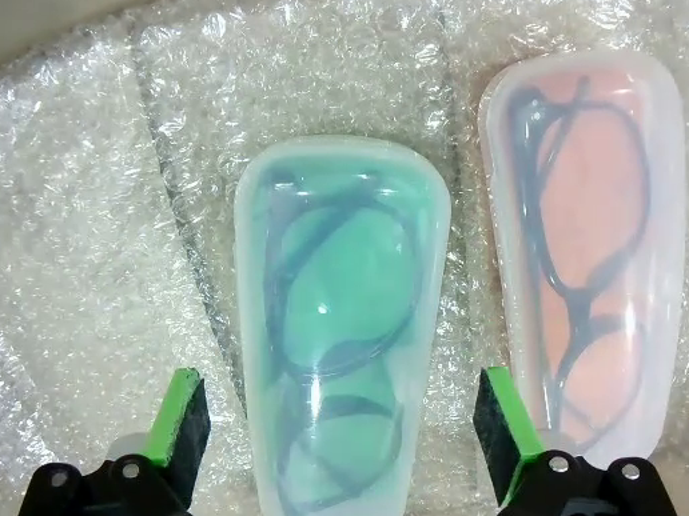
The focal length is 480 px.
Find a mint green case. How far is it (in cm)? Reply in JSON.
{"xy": [342, 331], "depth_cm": 14.9}
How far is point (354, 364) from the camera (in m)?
0.15
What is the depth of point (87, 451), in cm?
18.9
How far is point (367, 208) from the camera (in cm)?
13.7
